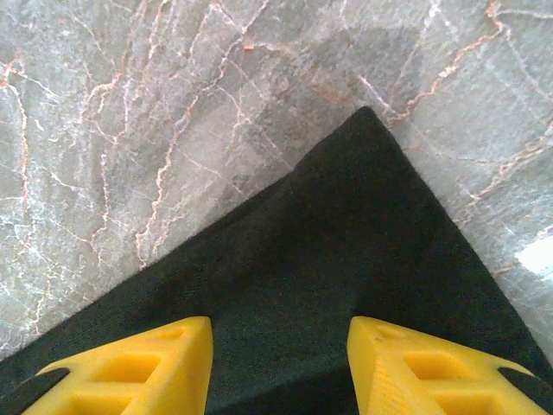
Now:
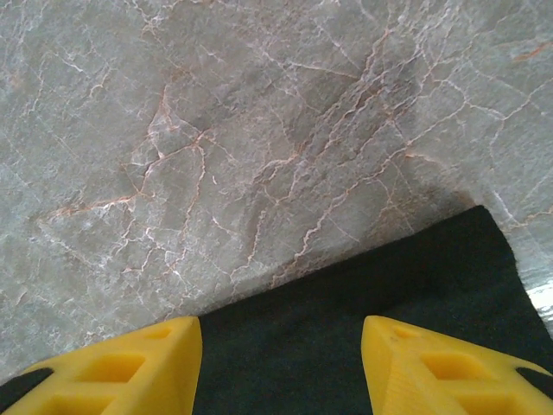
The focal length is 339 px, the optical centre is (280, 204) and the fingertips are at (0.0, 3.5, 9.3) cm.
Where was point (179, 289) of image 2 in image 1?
[42, 269]
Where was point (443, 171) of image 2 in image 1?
[293, 61]
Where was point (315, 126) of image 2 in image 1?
[131, 31]
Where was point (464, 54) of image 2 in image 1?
out of view
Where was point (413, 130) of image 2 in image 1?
[245, 12]
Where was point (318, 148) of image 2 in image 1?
[141, 60]
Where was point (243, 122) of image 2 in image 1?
[48, 42]
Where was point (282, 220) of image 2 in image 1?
[126, 163]
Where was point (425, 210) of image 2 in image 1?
[284, 117]
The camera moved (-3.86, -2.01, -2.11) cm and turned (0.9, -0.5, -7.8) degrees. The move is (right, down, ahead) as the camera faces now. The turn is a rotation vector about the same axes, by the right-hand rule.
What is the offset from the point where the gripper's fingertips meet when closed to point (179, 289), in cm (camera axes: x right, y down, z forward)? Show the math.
In image 1: (42, 269)
Lens distortion: small
With the camera's turn undone = (42, 269) rotated by (-0.9, 0.5, 7.8) degrees = (39, 241)
Parallax in x = 39 - 179 = -140 px
Pixels from centre = 39 - 280 = -241 px
Depth = (focal length * move right - pixels from centre * move ahead) / parallax = (339 * (-3.86) - (-241) * (-2.11)) / (-140) = (-1308.54 - 508.51) / (-140) = -1817.05 / (-140) = 13.0 cm
Right of the camera = (x - centre x) * depth / focal length = (179 - 280) * 13.0 / 339 = -3.9 cm
Down from the camera = (y - centre y) * depth / focal length = (289 - 204) * 13.0 / 339 = 3.3 cm
From the fingertips = (right, down, depth) - fingertips = (-3.9, 3.3, 13.0) - (0.0, 3.5, 9.3) = (-3.9, -0.2, 3.7) cm
Between the fingers? no
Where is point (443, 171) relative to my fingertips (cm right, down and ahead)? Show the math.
In image 1: (293, 61)
Lens distortion: small
With the camera's turn undone = (293, 61) rotated by (-0.9, 0.5, 7.8) degrees = (315, 70)
Parallax in x = 315 - 443 = -128 px
Pixels from centre = 315 - 280 = 35 px
Depth = (focal length * move right - pixels from centre * move ahead) / parallax = (339 * (-3.86) - 35 * (-2.11)) / (-128) = (-1308.54 - (-73.85)) / (-128) = -1234.69 / (-128) = 9.6 cm
Right of the camera = (x - centre x) * depth / focal length = (443 - 280) * 9.6 / 339 = 4.6 cm
Down from the camera = (y - centre y) * depth / focal length = (171 - 204) * 9.6 / 339 = -0.9 cm
From the fingertips = (right, down, depth) - fingertips = (4.6, -0.9, 9.6) - (0.0, 3.5, 9.3) = (4.6, -4.4, 0.3) cm
Between the fingers? no
